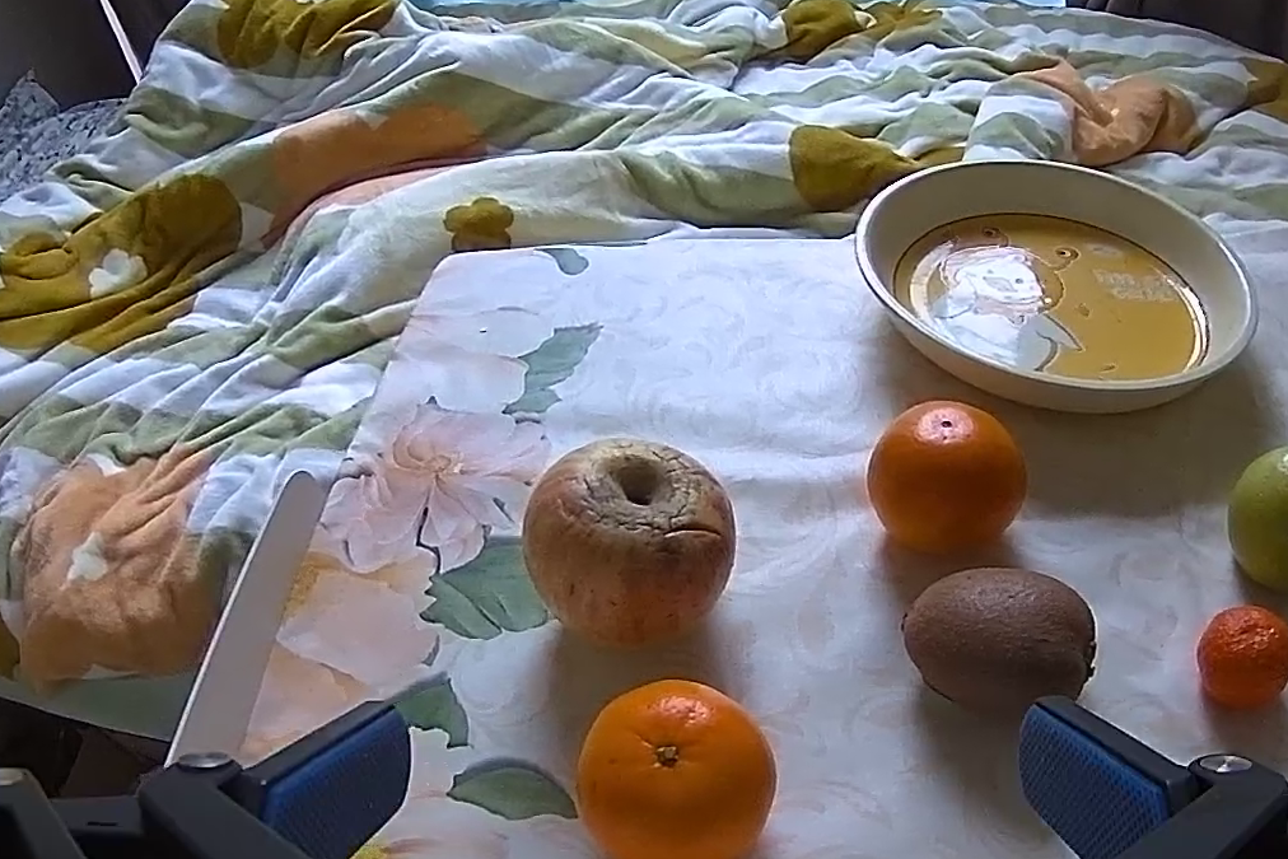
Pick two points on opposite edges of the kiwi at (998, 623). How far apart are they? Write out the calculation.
Real size ≈ 4.5 cm
Opposite edges: (998, 568), (998, 710)
Size in pixels = 710 - 568 = 142 px
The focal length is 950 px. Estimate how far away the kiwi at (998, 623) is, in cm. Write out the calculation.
Depth = focal length * real size / size in pixels = 950 * 4.5 / 142 = 30.1 cm
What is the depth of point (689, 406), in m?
0.409
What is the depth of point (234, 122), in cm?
97.2
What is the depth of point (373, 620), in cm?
33.9
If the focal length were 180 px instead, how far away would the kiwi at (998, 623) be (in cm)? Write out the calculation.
Depth = focal length * real size / size in pixels = 180 * 4.5 / 142 = 5.7 cm
